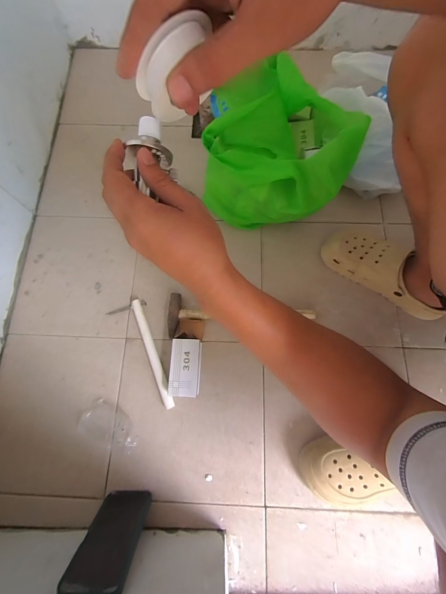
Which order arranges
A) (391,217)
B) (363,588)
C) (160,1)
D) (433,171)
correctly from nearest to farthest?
(160,1), (433,171), (363,588), (391,217)

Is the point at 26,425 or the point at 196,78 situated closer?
the point at 196,78

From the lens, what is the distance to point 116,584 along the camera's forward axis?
0.340 meters

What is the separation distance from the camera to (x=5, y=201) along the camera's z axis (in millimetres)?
571

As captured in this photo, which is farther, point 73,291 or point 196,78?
point 73,291

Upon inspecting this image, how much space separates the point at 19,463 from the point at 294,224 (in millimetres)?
756

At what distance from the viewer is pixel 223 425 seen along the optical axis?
53.5cm

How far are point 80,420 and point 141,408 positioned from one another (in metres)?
0.120

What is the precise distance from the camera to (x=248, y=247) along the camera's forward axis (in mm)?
642

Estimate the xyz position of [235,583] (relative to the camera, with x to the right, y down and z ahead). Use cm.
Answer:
(2.1, 48.6, 46.5)

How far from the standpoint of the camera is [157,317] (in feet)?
1.958

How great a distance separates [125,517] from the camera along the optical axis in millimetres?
450

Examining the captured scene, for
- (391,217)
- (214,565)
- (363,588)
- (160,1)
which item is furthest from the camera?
(391,217)

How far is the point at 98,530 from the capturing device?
0.424m

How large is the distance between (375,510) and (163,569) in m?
0.374

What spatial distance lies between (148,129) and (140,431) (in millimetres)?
508

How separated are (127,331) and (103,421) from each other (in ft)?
0.594

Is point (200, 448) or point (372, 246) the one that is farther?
point (372, 246)

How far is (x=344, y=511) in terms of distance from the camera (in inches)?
19.55

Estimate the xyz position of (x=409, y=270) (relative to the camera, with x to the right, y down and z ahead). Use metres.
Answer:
(0.370, -0.053, 0.539)

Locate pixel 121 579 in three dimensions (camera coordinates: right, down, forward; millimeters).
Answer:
(-131, 362, 348)

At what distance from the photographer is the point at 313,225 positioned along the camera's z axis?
64.9cm

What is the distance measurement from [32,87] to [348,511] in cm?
114.8
